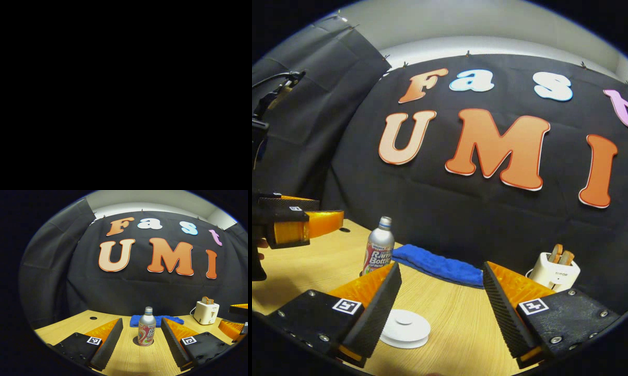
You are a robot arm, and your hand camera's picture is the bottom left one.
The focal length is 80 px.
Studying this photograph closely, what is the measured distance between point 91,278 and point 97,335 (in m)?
0.718

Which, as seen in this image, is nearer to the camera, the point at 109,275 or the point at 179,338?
the point at 179,338

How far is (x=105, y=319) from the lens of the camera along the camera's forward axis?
0.571 meters

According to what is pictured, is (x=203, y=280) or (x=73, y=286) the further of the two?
(x=73, y=286)

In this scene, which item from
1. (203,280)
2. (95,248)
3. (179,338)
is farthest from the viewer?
(95,248)

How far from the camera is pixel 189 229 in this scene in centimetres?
50.5

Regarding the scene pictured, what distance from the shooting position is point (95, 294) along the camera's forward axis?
2.421 feet

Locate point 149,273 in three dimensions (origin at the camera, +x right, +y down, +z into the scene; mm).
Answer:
(192, -84, 617)

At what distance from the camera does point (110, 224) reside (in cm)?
76.3

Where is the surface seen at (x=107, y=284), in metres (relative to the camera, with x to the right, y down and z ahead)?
(-0.140, 0.014, 0.705)

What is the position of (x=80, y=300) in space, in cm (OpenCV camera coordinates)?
(-46.4, 20.0, 76.9)

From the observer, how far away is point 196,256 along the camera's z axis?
0.505 m

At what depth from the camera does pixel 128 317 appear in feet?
2.070

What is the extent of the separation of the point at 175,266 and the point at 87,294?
33.45 inches

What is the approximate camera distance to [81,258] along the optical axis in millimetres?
777

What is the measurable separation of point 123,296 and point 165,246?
1.974 ft

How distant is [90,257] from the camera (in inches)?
29.99

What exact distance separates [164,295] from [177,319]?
239mm

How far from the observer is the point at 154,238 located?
60.2 cm

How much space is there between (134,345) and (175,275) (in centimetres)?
61.7

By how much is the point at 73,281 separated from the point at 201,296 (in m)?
1.261

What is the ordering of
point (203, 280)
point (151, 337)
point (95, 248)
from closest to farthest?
1. point (151, 337)
2. point (203, 280)
3. point (95, 248)
